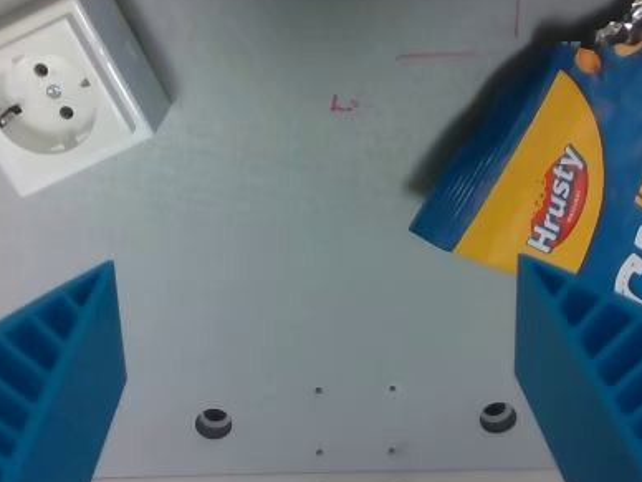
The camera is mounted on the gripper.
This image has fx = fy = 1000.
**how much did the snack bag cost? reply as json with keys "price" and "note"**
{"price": null, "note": "can't tell the price from the photo"}

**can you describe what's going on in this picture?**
a gripper with two blue ribbed fingers is over a grey table. there's a white power socket in the top left and a blue and yellow snack bag on the right. the table also has a few red marks and some small holes.

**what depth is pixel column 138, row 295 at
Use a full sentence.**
Along the camera's viewing axis, pixel column 138, row 295 is 0.473 meters out.

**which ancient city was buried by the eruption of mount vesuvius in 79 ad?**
pompeii was buried by that eruption, along with nearby towns like herculaneum.

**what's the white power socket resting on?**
the grey table

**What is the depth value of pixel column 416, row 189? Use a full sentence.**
From the lens, pixel column 416, row 189 is about 0.453 meters away.

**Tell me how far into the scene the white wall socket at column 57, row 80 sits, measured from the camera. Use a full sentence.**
Measured from the camera, the white wall socket at column 57, row 80 is 0.383 meters away.

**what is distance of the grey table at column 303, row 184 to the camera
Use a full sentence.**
The camera depth at the grey table at column 303, row 184 is 0.450 meters.

